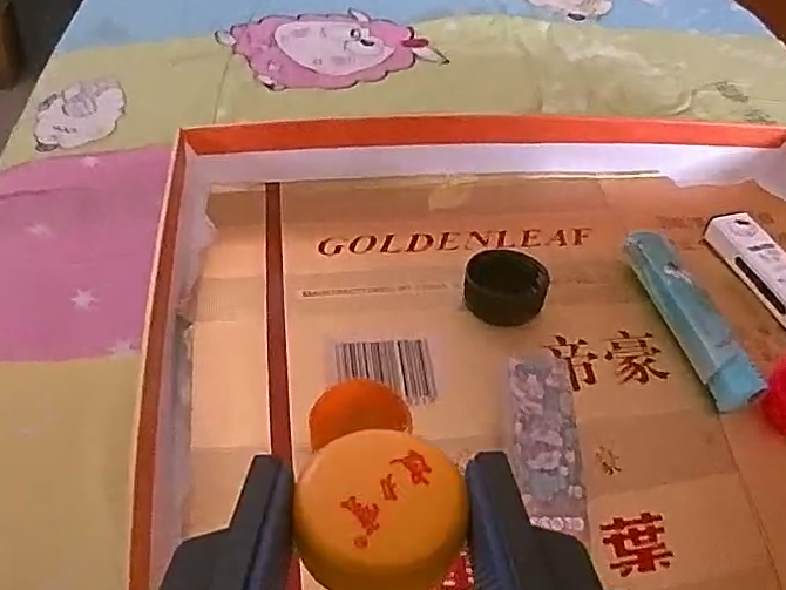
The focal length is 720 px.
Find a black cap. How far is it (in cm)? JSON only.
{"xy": [503, 287], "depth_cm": 25.3}
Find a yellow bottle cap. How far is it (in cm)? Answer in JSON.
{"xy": [379, 509], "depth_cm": 11.3}
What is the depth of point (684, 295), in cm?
25.2
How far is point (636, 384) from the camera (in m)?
0.238
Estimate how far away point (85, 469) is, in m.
0.208
